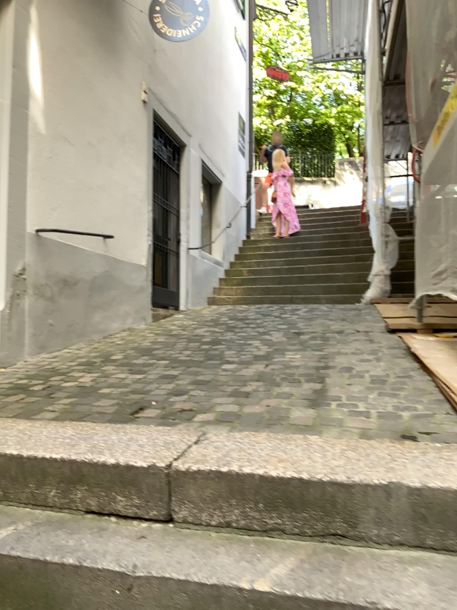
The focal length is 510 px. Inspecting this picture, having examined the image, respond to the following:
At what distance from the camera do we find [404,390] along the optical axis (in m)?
2.22

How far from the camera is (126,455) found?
1.57m

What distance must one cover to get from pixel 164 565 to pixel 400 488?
24.0 inches

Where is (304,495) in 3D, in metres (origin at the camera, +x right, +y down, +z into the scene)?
(0.20, 0.51, 1.35)

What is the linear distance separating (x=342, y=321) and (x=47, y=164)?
2.73m

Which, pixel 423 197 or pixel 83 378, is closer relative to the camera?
pixel 83 378

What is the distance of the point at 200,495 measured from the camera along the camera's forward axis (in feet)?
4.70

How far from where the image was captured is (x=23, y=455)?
5.38 feet

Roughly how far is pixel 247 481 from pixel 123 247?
3616mm

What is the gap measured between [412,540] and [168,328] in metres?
3.50

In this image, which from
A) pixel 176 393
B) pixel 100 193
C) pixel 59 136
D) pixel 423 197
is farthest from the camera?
pixel 100 193

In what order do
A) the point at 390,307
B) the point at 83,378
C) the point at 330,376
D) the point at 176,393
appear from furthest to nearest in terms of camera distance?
the point at 390,307
the point at 83,378
the point at 330,376
the point at 176,393

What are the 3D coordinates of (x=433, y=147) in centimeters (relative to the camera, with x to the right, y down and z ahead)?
(134, -102, 337)

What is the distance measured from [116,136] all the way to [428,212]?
109 inches

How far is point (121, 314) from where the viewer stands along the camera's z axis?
15.4 ft

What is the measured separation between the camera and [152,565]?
4.05 ft

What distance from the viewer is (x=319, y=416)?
1.90 meters

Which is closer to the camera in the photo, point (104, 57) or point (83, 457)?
point (83, 457)

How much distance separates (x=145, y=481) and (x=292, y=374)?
1.31 meters

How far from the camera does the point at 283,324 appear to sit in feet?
15.2

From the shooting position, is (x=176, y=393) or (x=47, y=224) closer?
(x=176, y=393)

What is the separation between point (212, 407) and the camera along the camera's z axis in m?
2.11

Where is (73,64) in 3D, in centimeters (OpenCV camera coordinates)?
(-122, -186, 400)
